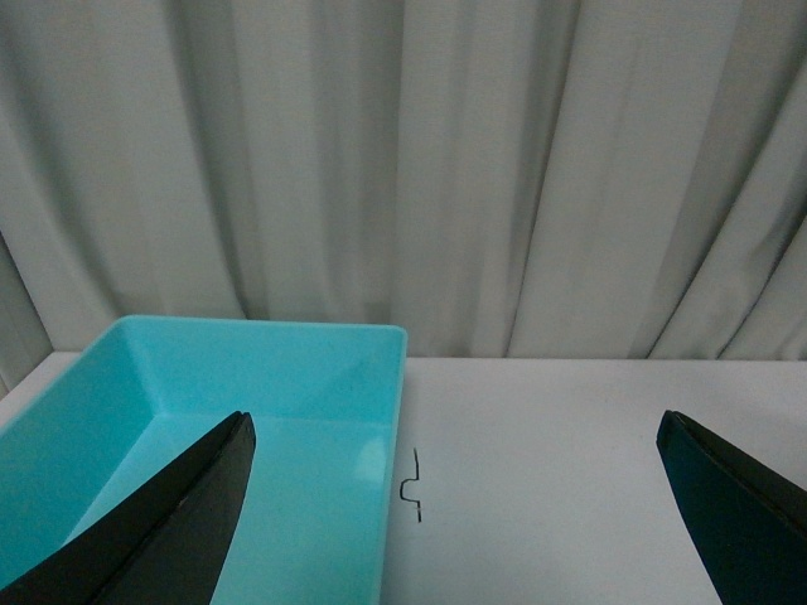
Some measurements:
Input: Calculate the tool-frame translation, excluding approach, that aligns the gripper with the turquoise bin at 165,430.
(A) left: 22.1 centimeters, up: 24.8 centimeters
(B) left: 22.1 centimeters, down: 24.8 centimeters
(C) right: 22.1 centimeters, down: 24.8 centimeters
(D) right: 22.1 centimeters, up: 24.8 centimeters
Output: B
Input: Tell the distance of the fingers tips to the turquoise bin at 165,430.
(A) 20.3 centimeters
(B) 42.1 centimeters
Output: B
